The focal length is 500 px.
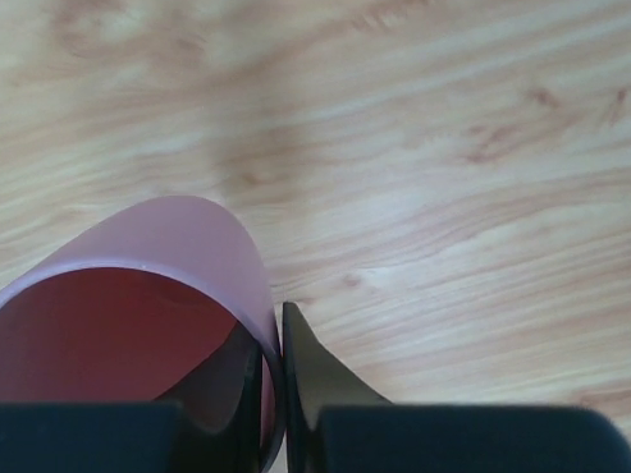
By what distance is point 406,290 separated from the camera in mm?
293

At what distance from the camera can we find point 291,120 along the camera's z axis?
27.1cm

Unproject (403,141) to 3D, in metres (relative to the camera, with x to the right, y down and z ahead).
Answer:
(0.047, -0.052, 0.274)

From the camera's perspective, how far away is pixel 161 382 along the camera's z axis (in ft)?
0.538

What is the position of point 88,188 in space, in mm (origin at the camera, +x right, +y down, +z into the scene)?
(-132, -28, 279)

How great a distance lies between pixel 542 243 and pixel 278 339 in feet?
0.715

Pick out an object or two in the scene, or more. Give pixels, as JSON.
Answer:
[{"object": "pink cup", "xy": [131, 275]}]

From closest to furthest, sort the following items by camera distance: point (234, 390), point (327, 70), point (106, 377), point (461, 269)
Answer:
point (234, 390), point (106, 377), point (327, 70), point (461, 269)

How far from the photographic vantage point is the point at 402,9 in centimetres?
25.9

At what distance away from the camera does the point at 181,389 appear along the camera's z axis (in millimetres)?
80

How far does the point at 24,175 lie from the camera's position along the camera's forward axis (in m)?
0.277

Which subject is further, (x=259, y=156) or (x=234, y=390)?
(x=259, y=156)

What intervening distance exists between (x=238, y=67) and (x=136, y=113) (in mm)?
63

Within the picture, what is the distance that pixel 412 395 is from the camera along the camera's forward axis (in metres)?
0.308

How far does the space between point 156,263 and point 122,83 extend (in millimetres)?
198

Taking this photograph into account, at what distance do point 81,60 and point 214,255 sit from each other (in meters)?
0.195

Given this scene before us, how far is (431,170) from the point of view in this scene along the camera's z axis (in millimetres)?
277

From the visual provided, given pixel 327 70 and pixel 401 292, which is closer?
pixel 327 70
